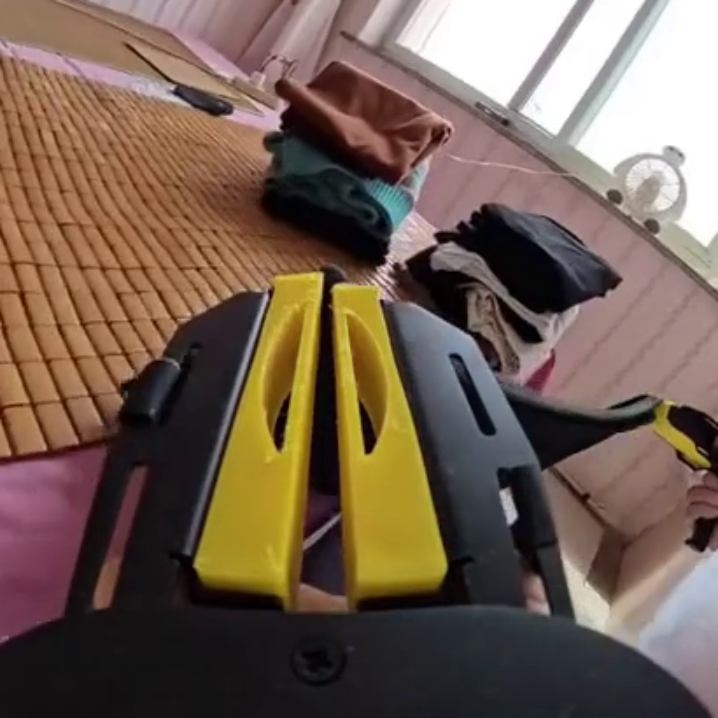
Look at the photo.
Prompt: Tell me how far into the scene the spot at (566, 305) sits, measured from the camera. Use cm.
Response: 89.7 centimetres

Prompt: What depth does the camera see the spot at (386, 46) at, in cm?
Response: 225.4 centimetres

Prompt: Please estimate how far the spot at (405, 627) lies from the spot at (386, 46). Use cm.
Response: 276.2 centimetres

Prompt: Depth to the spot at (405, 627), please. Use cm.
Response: 5.6 centimetres

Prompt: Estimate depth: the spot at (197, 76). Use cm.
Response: 146.6 centimetres

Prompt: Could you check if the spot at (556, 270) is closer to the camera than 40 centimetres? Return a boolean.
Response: False

